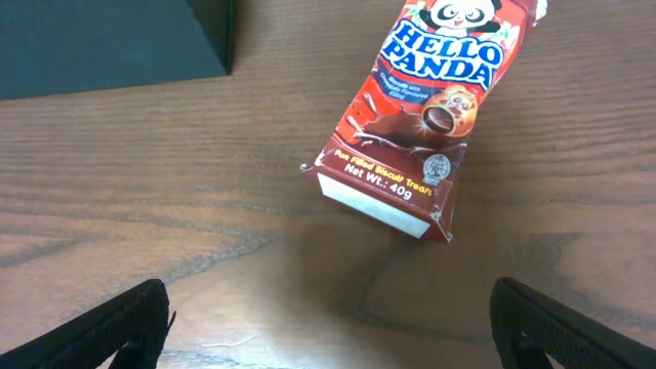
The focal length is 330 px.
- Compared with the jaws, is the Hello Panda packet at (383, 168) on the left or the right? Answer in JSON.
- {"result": "right"}
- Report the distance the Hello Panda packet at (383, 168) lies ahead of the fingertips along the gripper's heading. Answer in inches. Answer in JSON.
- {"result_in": 2.3}
